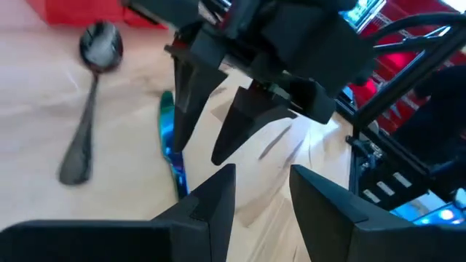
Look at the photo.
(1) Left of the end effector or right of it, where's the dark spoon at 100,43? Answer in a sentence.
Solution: With respect to the fingers, the dark spoon at 100,43 is located on the left.
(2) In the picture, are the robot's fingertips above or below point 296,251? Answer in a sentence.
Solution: In the picture, the robot's fingertips are above point 296,251.
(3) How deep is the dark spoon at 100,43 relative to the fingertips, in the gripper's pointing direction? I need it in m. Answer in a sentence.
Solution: Ignoring sideways offset, the dark spoon at 100,43 is ahead of the fingertips along the tool axis by 0.180m.
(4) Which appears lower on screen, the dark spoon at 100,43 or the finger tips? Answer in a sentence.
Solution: In the image, the finger tips appear lower than the dark spoon at 100,43.
